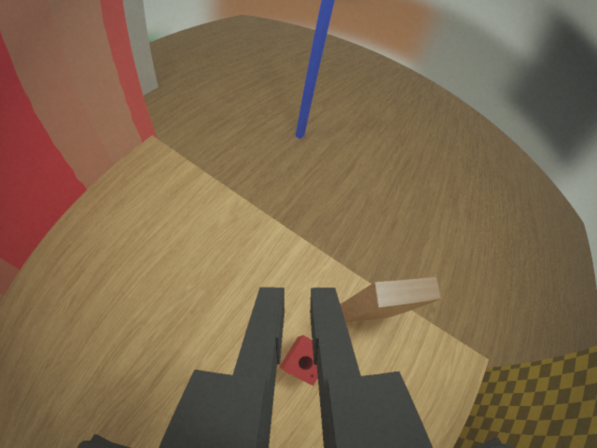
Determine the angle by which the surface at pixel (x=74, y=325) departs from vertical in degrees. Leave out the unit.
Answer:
90
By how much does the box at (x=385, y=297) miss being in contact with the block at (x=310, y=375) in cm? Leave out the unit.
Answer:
6.1
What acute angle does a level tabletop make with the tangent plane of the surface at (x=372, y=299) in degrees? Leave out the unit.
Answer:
89
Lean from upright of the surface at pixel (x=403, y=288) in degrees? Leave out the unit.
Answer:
90
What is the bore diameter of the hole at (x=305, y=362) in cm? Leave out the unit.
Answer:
2.2
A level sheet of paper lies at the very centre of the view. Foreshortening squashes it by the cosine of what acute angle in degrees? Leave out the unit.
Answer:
31
